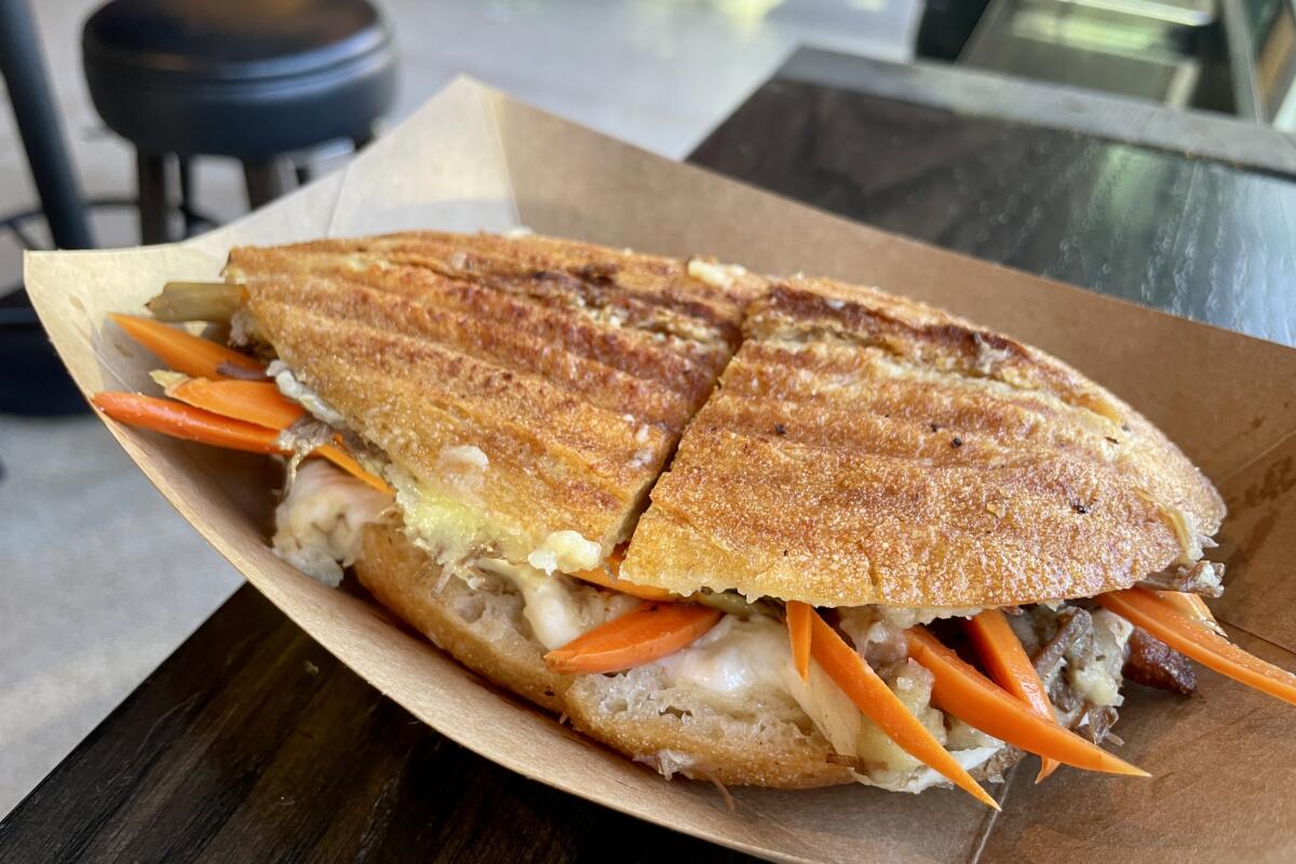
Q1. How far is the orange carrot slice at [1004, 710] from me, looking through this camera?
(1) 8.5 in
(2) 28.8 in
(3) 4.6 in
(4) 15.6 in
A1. (1)

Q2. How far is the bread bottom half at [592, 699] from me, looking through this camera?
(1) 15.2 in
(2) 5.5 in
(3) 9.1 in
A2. (3)

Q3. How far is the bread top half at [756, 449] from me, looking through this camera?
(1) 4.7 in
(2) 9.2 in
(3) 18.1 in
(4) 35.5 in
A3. (2)

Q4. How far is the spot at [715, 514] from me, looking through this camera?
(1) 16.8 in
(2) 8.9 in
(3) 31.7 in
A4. (2)

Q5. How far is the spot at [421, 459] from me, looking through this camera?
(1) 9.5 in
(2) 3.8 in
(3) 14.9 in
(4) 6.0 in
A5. (1)

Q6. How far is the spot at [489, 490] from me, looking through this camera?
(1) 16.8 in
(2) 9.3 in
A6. (2)

